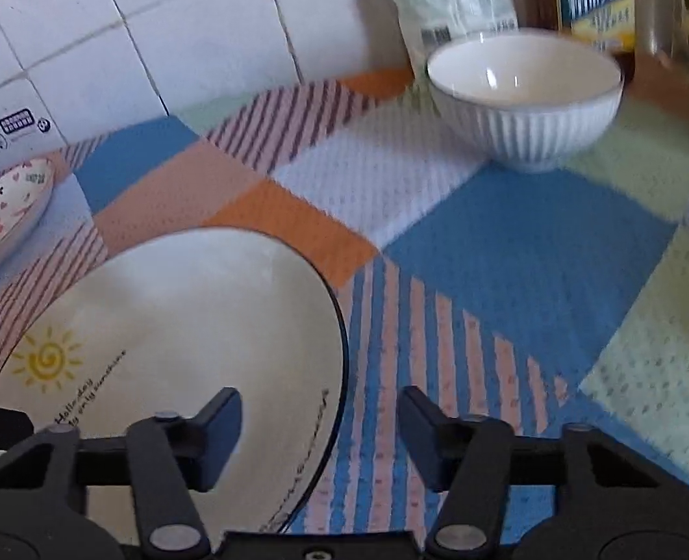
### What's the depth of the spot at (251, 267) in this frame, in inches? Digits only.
9.4

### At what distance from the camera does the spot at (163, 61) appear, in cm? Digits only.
41.5

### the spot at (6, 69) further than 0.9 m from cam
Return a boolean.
False

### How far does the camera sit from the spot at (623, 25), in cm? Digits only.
28.5

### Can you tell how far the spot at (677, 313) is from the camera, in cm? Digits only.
18.8

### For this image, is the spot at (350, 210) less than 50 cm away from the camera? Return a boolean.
True

